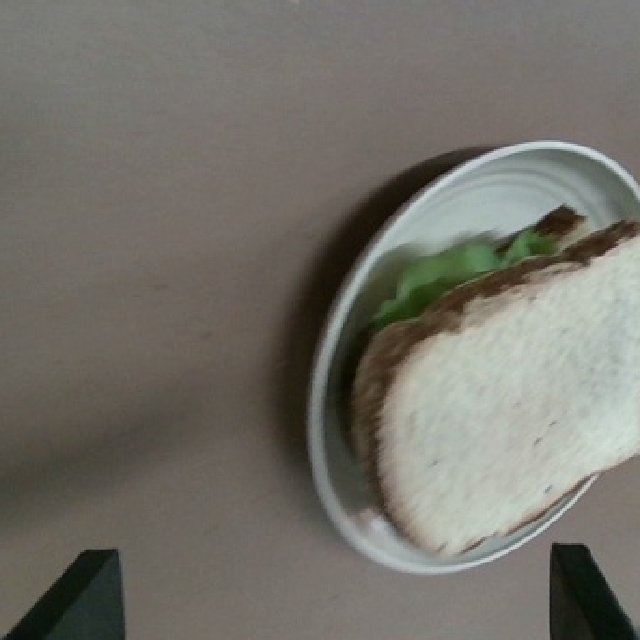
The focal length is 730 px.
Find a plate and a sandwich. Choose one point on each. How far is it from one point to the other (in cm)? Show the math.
Plate: at (346, 396), depth ≈ 28.9 cm
Sandwich: at (515, 383), depth ≈ 27.8 cm
Gap across the image ≈ 6.6 cm
Depth gap = 28.9 - 27.8 = 1.1 cm
Straight-line distance = sqrt(gap across the image^2 + depth gap^2) = sqrt(6.6^2 + 1.1^2) = 6.7 cm
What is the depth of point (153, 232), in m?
0.24
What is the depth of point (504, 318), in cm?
26.6
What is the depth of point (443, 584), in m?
0.38
